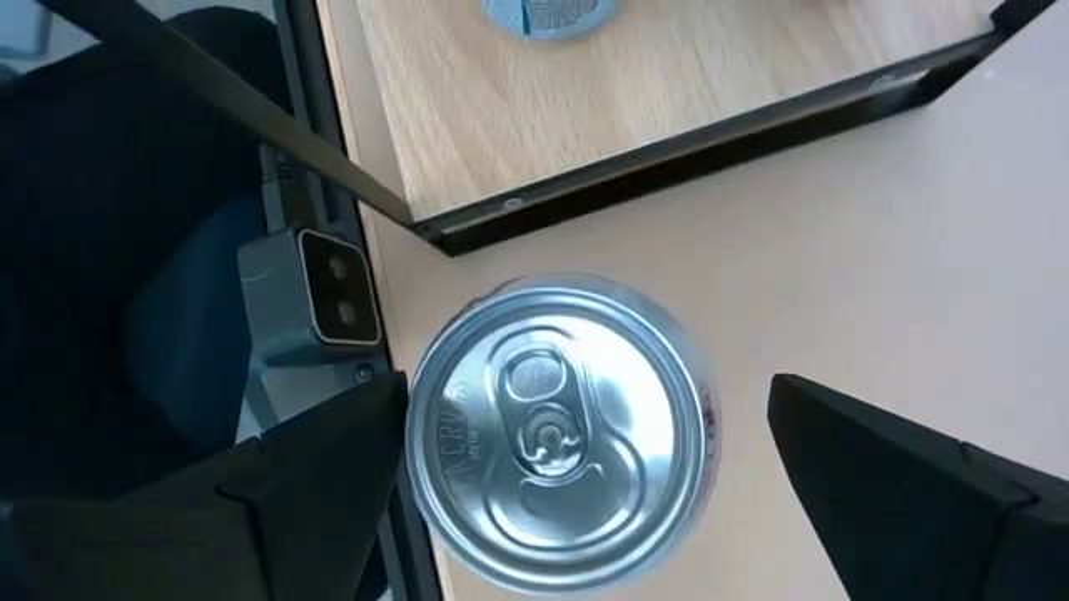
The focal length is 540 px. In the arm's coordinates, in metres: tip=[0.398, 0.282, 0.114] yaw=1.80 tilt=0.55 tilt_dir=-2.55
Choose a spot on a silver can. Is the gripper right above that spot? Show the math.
Silver can: pixel (560, 438)
Where the gripper would land: (591, 398)
Error right in the image ≈ -0.004 m
Error up in the image ≈ -0.007 m
Image right, in the arm's axes = (cos(yaw), sin(yaw)) = (cos(1.80), sin(1.80)) = (-0.227, 0.974)
Image up, in the arm's axes = (-sin(yaw), cos(yaw)) = (-0.974, -0.227)
Move = error right × image right + error up × image up = -0.004 × (-0.227, 0.974) + (-0.007) × (-0.974, -0.227) = (0.008, -0.002) m
Goal = tip + move = (0.398, 0.282) + (0.008, -0.002) = (0.406, 0.280) m
Distance to move = √(0.008² + (-0.002)²) = 0.008 m
Lined up (within 0.02 m)? 0.008 < 0.02, so yes
